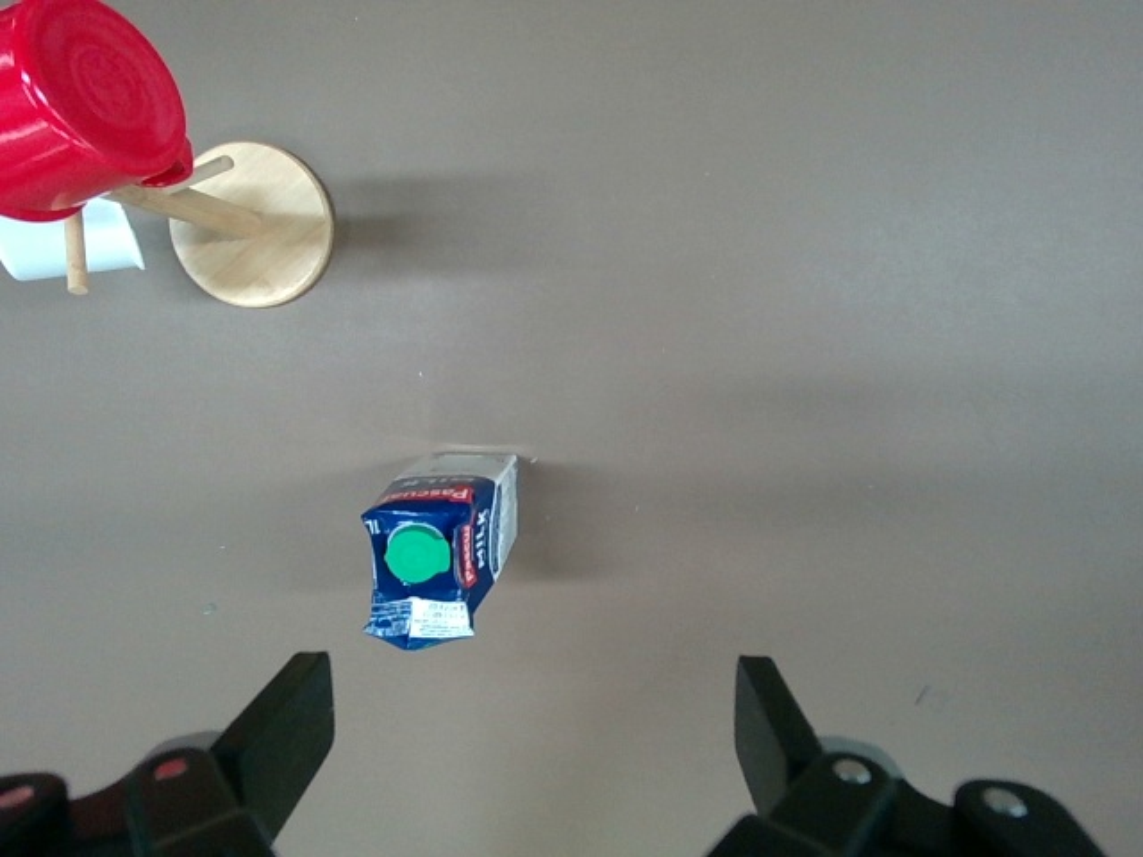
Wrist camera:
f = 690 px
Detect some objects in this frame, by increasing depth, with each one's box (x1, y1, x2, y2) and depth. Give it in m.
- red mug: [0, 0, 193, 221], 0.256 m
- light blue cup: [0, 198, 145, 280], 0.381 m
- blue milk carton: [363, 453, 518, 650], 0.383 m
- wooden mug holder: [64, 141, 334, 309], 0.521 m

